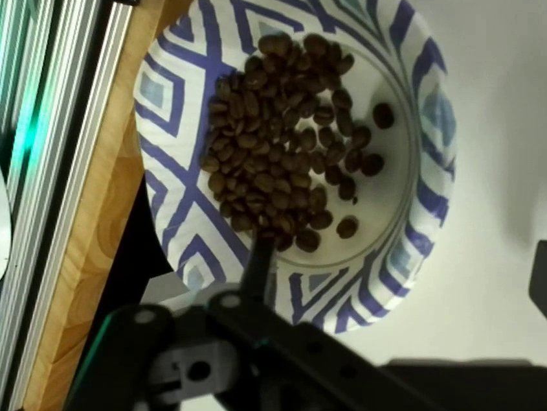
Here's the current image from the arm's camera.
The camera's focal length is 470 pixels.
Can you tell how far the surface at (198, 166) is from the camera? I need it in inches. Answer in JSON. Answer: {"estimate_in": 9.4}
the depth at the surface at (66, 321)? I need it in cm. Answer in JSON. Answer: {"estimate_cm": 44.1}
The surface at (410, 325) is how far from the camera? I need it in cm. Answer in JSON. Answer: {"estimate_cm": 20.5}
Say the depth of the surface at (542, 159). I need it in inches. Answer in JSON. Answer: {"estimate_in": 6.5}
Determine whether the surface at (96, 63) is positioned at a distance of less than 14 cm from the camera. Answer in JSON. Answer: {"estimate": false}
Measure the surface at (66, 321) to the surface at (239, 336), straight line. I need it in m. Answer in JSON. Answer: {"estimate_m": 0.388}
